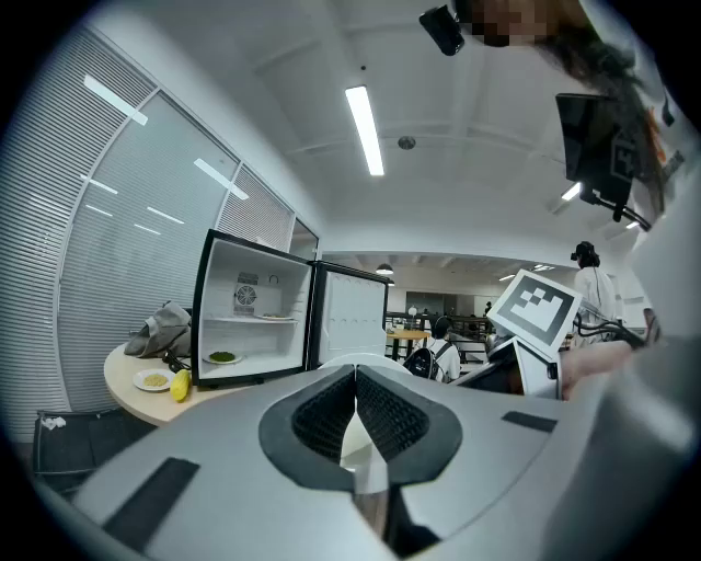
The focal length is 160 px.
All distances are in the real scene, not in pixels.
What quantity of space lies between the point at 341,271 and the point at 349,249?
93.99 inches

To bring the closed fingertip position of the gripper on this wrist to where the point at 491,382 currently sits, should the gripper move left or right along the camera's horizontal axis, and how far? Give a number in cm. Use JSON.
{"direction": "right", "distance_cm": 10.4}

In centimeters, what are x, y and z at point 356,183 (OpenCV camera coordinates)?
(9.7, -198.8, 307.3)

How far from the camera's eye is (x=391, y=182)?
295.6 centimetres

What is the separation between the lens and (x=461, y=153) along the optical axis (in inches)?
78.62

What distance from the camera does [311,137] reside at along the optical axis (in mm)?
2037

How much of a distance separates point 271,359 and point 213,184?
1645 mm

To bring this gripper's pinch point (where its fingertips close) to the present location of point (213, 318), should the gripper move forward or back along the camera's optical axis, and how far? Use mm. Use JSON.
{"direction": "forward", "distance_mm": 312}

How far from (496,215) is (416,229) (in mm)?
1535

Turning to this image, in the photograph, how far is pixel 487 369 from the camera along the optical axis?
0.10 meters

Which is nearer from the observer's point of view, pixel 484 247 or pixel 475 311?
pixel 484 247

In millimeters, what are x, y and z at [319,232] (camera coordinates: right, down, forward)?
(-621, -930, 3068)

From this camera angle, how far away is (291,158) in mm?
2156

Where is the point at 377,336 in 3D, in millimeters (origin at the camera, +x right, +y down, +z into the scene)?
(124, 270, 773)

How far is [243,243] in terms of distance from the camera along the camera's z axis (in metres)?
0.47

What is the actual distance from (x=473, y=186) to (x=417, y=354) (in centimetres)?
315.4

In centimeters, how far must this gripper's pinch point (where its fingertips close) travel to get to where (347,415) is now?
4.1

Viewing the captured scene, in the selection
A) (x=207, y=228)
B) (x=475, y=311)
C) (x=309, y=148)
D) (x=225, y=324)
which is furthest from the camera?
(x=475, y=311)

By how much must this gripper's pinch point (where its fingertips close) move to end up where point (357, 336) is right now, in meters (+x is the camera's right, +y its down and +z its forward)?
(0.018, 0.196, 0.609)

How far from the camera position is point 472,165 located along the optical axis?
215.6cm

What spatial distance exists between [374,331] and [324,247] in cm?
267.2

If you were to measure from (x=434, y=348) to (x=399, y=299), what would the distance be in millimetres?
2965

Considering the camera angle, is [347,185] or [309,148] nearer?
[309,148]

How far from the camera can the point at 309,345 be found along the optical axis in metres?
0.62

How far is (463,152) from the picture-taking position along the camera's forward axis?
6.427ft

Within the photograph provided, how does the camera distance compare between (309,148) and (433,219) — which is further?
(433,219)

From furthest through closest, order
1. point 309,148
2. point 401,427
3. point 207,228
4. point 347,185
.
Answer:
point 347,185, point 309,148, point 207,228, point 401,427
